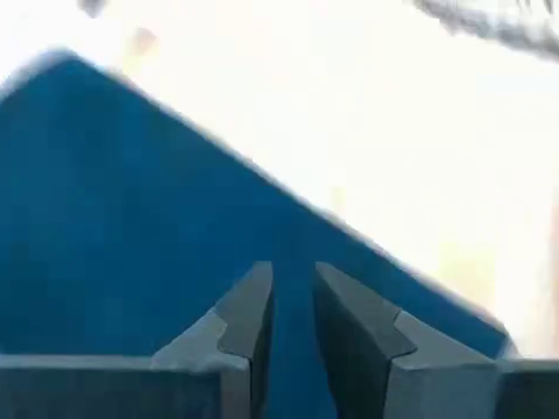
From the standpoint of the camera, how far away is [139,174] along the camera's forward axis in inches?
6.57

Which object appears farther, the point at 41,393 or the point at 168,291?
the point at 168,291

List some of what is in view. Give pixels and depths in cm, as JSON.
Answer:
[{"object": "napkin", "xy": [90, 221], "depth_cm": 15.4}]

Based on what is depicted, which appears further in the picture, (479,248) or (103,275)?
(479,248)

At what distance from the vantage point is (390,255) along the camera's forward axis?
7.05 inches

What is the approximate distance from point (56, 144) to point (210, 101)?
77 mm

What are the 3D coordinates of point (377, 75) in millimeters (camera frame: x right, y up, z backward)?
(57, 79, -225)

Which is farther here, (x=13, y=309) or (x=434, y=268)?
(x=434, y=268)

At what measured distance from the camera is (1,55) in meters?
0.188

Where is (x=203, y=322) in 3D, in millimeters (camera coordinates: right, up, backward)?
(-14, -20, -67)

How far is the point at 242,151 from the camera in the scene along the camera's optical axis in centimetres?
18.7

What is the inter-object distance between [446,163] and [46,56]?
221mm

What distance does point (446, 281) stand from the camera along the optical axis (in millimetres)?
178

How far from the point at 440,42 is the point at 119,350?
0.253 m

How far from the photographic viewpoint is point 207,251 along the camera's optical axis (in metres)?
0.160

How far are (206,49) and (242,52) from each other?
0.067 feet

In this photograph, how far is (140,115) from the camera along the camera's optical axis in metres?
0.178

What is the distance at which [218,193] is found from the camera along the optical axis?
0.563 ft
